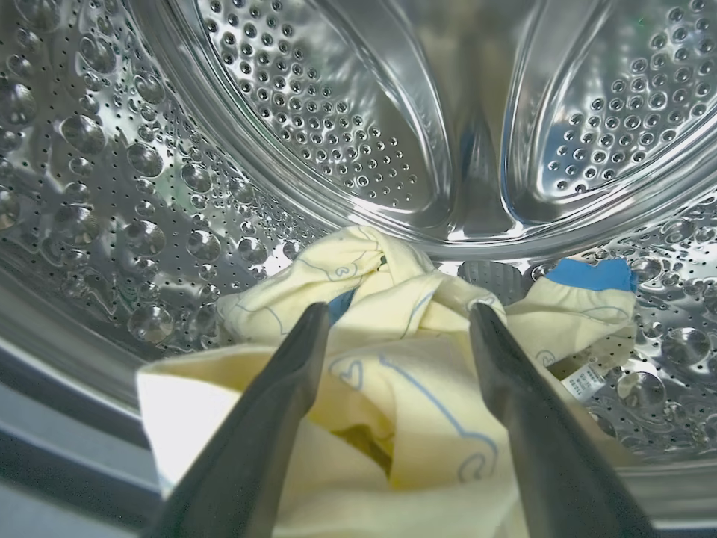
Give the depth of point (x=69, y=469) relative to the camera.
0.125 metres
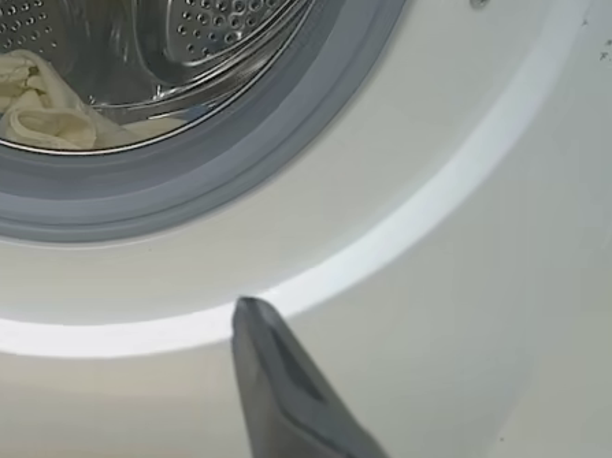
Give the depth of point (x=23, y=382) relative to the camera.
0.412 metres
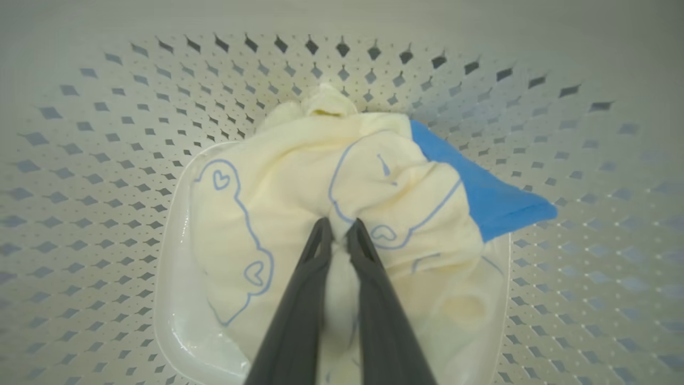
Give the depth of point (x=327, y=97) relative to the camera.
0.121 metres
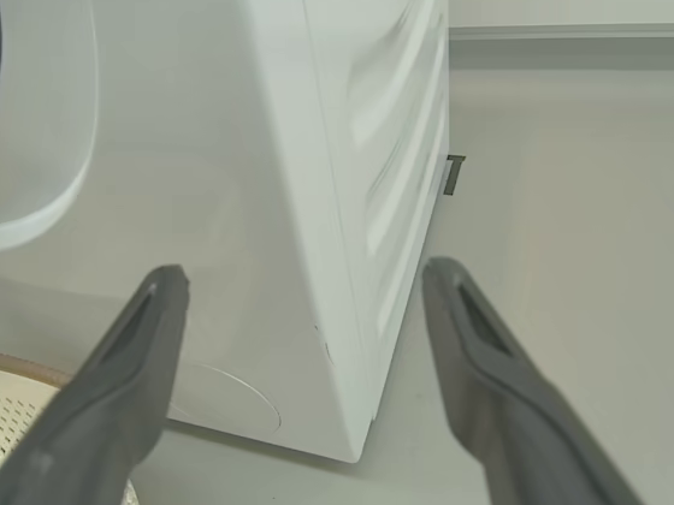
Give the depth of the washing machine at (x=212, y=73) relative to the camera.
0.239 metres
